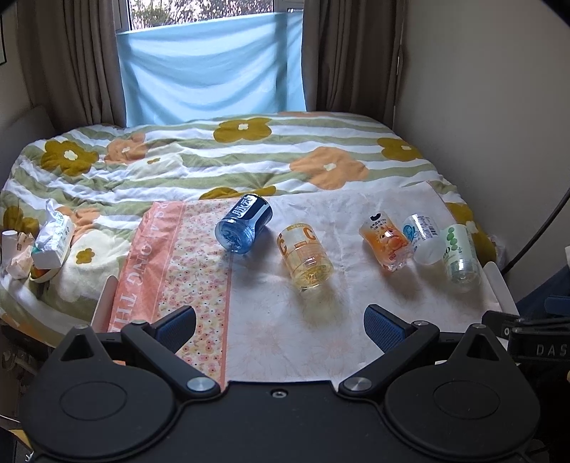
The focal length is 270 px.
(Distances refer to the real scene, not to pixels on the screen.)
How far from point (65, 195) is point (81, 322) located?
0.590 meters

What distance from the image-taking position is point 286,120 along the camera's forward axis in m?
1.162

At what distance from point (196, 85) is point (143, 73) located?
35.6 centimetres

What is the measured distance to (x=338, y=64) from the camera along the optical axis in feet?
3.944

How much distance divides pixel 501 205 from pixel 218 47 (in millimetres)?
1606

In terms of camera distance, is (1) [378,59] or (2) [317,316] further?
(1) [378,59]

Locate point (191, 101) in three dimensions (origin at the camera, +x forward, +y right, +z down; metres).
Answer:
(1.385, -0.540, -0.888)

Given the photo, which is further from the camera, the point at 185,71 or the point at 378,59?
the point at 185,71

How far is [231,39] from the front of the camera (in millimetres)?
1157

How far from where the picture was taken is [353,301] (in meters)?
0.365

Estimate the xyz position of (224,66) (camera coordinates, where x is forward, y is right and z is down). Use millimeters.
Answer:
(1270, -323, -1054)

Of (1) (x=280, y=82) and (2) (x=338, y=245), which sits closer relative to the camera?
(2) (x=338, y=245)

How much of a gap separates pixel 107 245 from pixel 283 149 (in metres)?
0.735

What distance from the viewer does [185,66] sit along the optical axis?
48.04 inches

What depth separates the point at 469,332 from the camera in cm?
7.9

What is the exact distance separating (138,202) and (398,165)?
97.5 centimetres

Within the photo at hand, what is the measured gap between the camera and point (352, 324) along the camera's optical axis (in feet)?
1.119

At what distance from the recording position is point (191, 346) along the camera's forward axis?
32.1cm

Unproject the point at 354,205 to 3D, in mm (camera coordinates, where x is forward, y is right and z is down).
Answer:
(508, 148, -83)

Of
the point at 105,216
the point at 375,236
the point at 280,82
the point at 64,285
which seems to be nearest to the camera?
the point at 375,236

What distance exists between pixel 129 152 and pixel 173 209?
827 mm

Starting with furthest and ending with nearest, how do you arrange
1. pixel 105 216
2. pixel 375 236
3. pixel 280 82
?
pixel 280 82 > pixel 105 216 > pixel 375 236

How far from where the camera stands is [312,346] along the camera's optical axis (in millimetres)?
322
